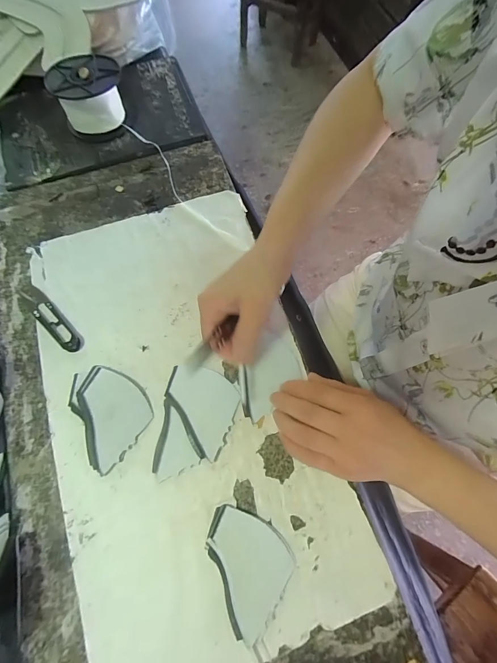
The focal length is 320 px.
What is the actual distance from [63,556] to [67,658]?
0.07 meters

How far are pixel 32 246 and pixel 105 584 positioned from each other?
36.6 centimetres

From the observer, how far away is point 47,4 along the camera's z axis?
0.49 metres

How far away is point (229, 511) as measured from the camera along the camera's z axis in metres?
0.29

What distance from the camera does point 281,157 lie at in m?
1.46

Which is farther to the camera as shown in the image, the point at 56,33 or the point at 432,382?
the point at 56,33

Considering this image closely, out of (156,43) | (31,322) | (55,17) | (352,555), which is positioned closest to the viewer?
(352,555)

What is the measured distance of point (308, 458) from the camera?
279mm

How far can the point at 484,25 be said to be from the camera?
20.1 centimetres

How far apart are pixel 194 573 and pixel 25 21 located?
0.75 m

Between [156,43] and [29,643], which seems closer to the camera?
[29,643]

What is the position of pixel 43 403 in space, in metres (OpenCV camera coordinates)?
(-0.207, 0.073, 0.326)

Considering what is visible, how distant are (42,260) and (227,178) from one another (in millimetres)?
250

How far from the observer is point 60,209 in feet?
1.34

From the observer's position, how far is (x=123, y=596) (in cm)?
26.8

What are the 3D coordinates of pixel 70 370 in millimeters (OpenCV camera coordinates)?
(-185, 41, 336)

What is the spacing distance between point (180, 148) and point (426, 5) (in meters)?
0.30

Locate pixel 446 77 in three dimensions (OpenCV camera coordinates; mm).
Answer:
(147, -189, 240)

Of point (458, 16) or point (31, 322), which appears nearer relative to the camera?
point (458, 16)

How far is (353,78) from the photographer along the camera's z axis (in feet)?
1.03

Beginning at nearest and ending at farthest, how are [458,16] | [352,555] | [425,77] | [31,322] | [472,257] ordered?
1. [472,257]
2. [458,16]
3. [425,77]
4. [352,555]
5. [31,322]

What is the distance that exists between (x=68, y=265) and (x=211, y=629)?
1.268ft

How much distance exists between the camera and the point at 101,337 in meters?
0.35
